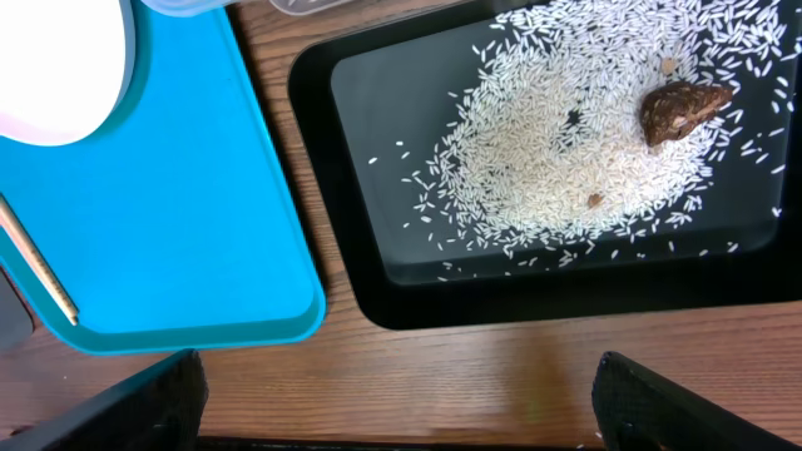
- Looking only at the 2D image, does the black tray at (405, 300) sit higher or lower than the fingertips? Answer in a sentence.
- In the 2D image, the black tray at (405, 300) appears higher than the fingertips.
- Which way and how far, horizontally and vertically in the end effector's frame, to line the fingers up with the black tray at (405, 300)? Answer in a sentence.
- It's 5 millimetres to the right and 107 millimetres down in the gripper's frame.
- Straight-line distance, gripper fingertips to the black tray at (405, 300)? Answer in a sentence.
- The black tray at (405, 300) sits 211 millimetres from the gripper's fingertips.
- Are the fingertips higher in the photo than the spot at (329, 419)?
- Yes.
